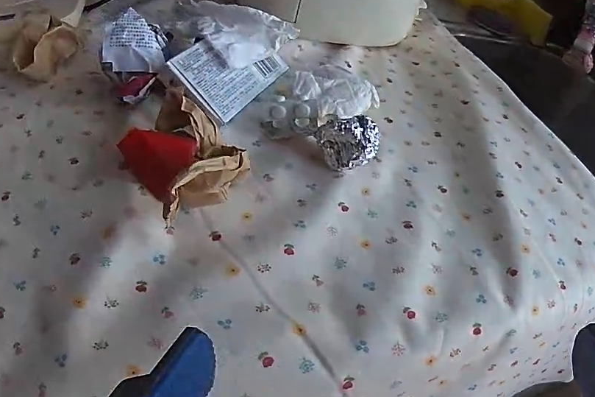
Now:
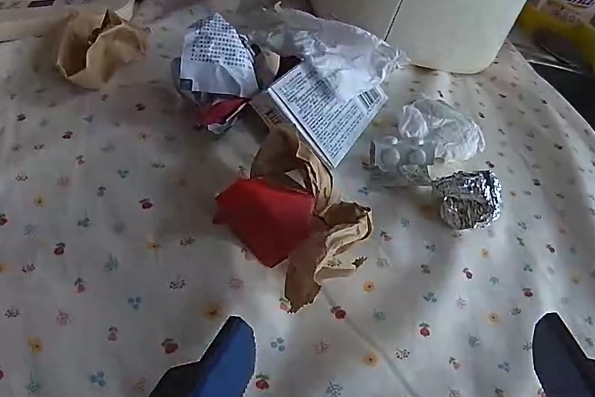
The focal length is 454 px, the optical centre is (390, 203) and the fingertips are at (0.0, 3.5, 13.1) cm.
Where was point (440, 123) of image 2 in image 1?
[331, 83]
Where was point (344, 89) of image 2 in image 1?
[236, 59]
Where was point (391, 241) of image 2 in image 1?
[273, 181]
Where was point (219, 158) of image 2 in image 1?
[133, 123]
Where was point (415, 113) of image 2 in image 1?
[308, 76]
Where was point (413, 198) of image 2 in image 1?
[301, 147]
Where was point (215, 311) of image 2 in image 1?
[110, 232]
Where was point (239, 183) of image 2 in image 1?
[133, 132]
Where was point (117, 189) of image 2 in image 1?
[53, 152]
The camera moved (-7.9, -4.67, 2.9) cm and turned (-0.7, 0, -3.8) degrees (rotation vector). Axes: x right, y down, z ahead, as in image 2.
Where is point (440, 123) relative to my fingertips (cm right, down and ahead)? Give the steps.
Same point in image 1: (331, 83)
Lens distortion: small
Without the rotation = (331, 83) rotated by (0.7, 0, 3.8) degrees = (339, 73)
Parallax in x = 339 − 440 = -101 px
Pixels from centre = 339 − 390 = -51 px
Depth = (focal length × move right − pixels from centre × move ahead) ÷ parallax = (454 × (-7.9) − (-51) × 2.9) ÷ (-101) = (-3586.6 − (-147.9)) ÷ (-101) = -3438.7 ÷ (-101) = 34.0 cm
Right of the camera = (x − centre x) × depth ÷ focal length = (440 − 390) × 34.0 ÷ 454 = 3.7 cm
Down from the camera = (y − centre y) × depth ÷ focal length = (123 − 203) × 34.0 ÷ 454 = -6.0 cm
Offset = (right, down, depth) − fingertips = (3.7, -6.0, 34.0) − (0.0, 3.5, 13.1) = (3.7, -9.5, 20.9) cm
Between the fingers? no
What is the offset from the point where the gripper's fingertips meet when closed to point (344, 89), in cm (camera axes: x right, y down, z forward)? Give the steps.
Same point in image 1: (236, 59)
Lens distortion: too large to triangulate
Depth by eye ≈ 28.6 cm
Right of the camera ≈ -3.0 cm
Down from the camera ≈ -7.4 cm
Offset = (right, down, depth) − fingertips = (-3.0, -7.4, 28.6) − (0.0, 3.5, 13.1) = (-3.0, -10.9, 15.5) cm
Between the fingers? no
